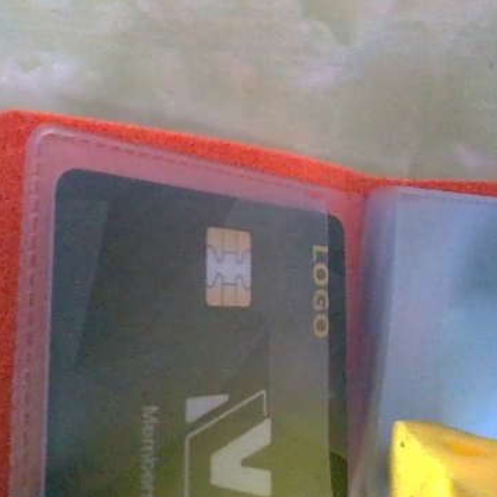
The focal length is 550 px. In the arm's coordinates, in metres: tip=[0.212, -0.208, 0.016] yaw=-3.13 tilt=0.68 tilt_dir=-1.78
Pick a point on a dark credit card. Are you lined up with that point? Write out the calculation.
Dark credit card: at (169, 370)
Where the gripper would land, going straight down: (203, 415)
Gap right in the image ≈ -0.008 m
Gap up in the image ≈ 0.009 m
Image right, in the arm's axes = (cos(yaw), sin(yaw)) = (cos(-3.13), sin(-3.13)) = (-1.000, -0.012)
Image up, in the arm's axes = (-sin(yaw), cos(yaw)) = (0.012, -1.000)
Move = gap right × image right + gap up × image up = -0.008 × (-1.000, -0.012) + 0.009 × (0.012, -1.000) = (0.008, -0.009) m
New position = tip + move = (0.212, -0.208) + (0.008, -0.009) = (0.220, -0.217) m
Distance to move = √(0.008² + (-0.009)²) = 0.012 m
Lined up (within 0.02 m)? 0.012 < 0.02, so yes
